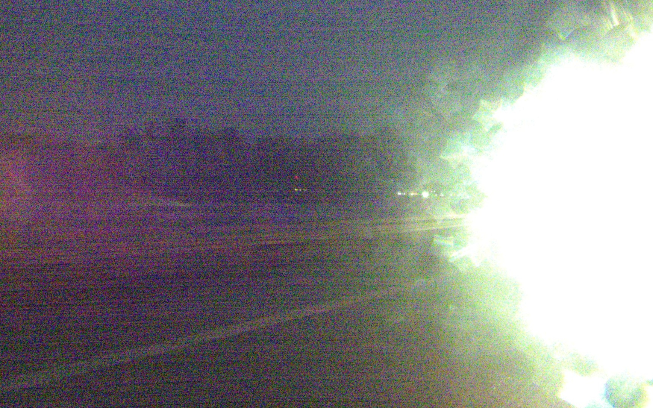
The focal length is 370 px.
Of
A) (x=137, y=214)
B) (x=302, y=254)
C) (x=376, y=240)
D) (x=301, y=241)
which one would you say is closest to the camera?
(x=302, y=254)

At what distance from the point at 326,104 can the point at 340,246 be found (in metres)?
8.74

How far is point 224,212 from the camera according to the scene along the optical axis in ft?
218

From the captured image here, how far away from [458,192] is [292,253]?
989 inches

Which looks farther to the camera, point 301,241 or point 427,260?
point 301,241

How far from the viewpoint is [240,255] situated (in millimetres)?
8758

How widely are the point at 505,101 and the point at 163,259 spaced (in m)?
7.18

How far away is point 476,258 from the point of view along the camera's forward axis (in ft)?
32.3

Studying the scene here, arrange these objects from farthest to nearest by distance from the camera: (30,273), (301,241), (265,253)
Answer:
(301,241)
(265,253)
(30,273)

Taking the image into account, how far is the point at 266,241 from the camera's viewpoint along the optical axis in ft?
31.2

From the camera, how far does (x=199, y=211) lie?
2650 inches

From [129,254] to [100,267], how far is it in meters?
0.53

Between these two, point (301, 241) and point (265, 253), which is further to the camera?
point (301, 241)

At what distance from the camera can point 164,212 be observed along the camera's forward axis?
2383 inches

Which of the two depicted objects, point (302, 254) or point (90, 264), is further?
point (302, 254)

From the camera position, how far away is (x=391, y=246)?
12.2m

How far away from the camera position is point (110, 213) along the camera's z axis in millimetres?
56607

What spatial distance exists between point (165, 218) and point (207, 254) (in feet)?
149

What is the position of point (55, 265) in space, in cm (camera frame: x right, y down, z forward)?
(-508, 111, 693)

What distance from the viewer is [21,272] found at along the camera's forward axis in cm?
623

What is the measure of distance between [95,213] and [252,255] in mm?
57722

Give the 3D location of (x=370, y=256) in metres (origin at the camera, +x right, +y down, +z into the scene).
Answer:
(1.38, 1.58, 11.72)

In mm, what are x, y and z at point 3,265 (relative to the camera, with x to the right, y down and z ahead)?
(-5303, 971, 6044)
